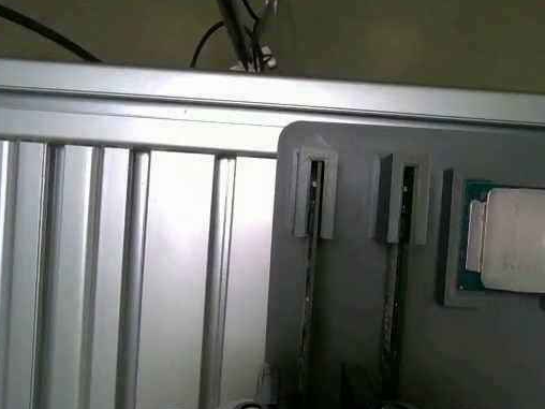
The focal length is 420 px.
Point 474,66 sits 103.4 centimeters from the camera.
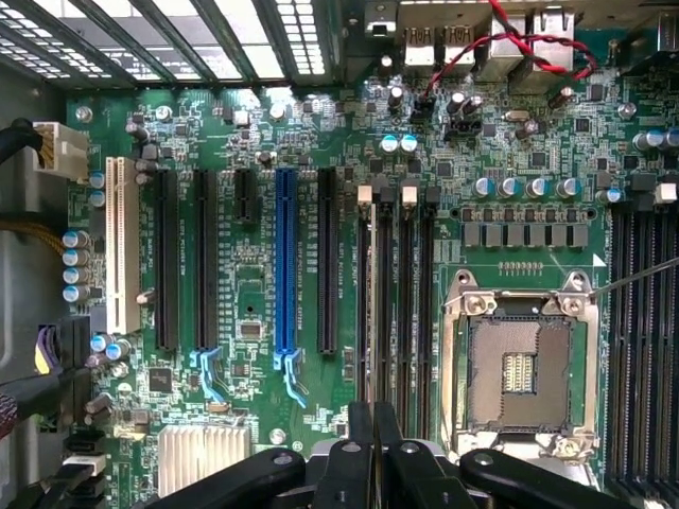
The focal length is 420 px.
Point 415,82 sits 20.5 centimeters from the camera.
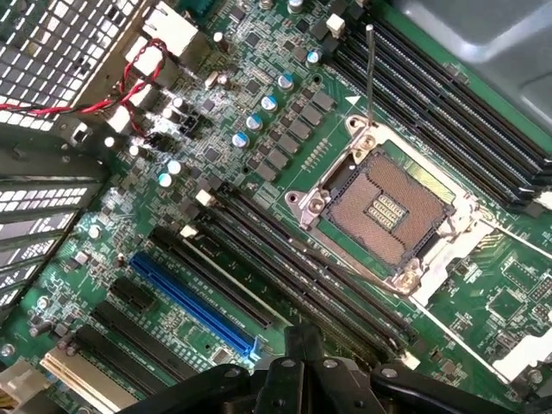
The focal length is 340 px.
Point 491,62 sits 17.7 centimeters from the camera.
